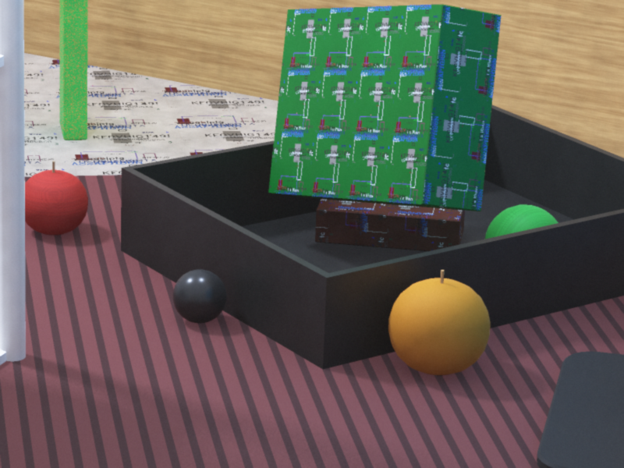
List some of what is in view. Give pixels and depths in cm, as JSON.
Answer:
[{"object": "box", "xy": [386, 105], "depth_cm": 192.3}]

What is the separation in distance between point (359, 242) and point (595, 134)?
9.892 ft

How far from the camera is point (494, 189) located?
2.225 m

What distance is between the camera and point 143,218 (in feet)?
6.566

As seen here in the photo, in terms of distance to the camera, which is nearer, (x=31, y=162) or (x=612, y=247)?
(x=612, y=247)

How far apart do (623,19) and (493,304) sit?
121.95 inches

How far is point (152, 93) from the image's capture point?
5387 mm

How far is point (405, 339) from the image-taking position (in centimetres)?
178.4

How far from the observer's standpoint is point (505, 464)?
1666 millimetres

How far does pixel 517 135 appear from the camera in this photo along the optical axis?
2198 mm

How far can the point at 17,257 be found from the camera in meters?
1.780

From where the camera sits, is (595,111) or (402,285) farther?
(595,111)

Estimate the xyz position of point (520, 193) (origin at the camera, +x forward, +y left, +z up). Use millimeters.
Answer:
(2208, -194, 38)

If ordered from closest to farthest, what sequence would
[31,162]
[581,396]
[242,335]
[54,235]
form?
[581,396], [242,335], [54,235], [31,162]

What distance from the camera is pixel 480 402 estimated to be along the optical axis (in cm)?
176.7

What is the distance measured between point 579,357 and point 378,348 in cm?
15.5

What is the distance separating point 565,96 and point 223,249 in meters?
3.197

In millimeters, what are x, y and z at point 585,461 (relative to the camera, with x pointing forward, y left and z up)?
(1653, -190, -158)
